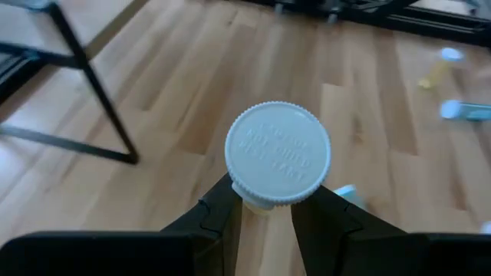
Q: where is the small yellow bottle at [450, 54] relative to the camera? answer as x, y, z in mm, using x right, y down, z forward.
A: (287, -121, 347)
